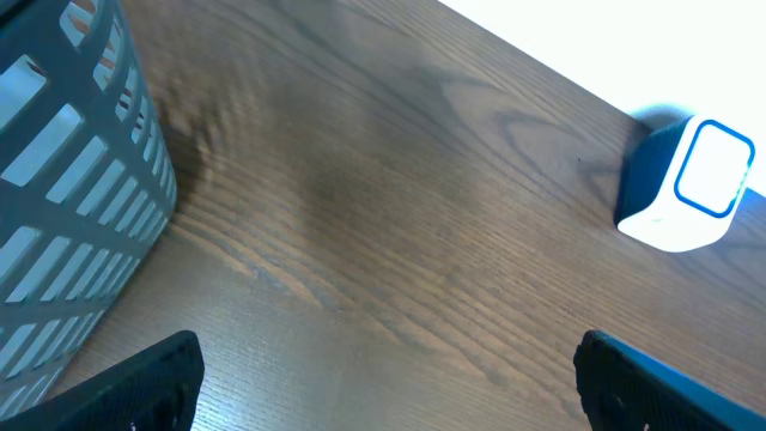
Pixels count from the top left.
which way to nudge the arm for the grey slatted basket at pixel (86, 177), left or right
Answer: Left.
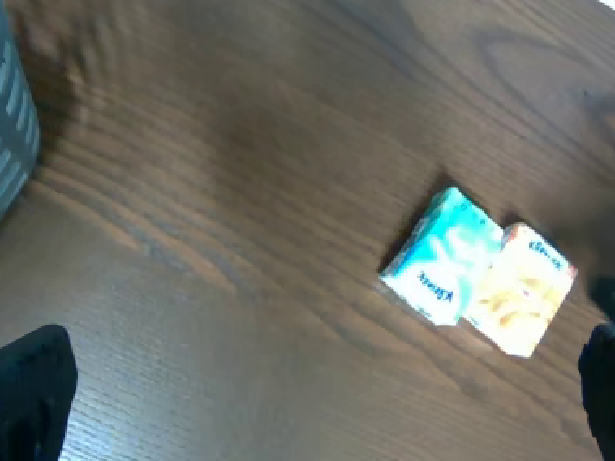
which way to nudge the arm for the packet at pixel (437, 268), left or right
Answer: Right.
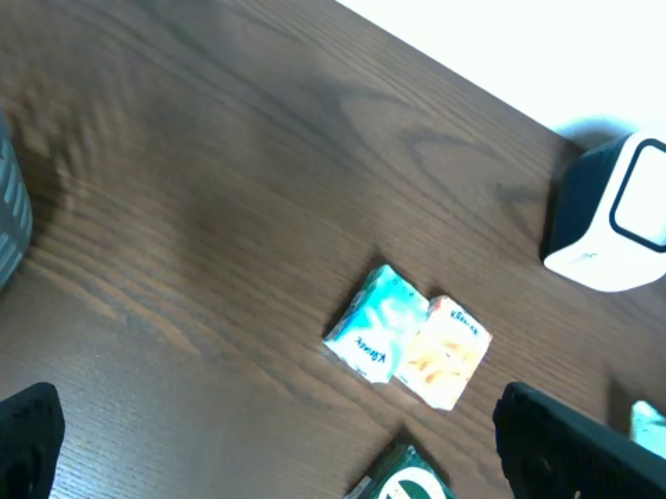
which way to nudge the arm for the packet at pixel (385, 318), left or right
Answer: Right.
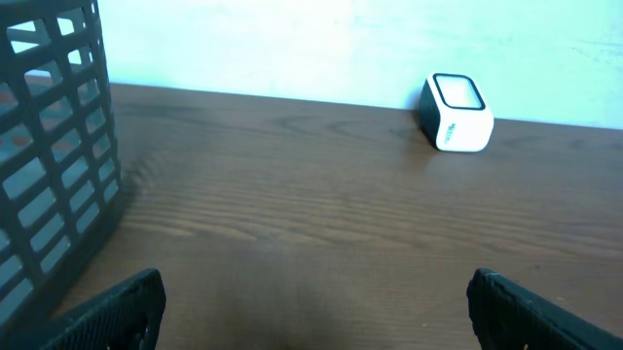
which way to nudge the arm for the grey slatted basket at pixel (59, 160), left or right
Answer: Left.
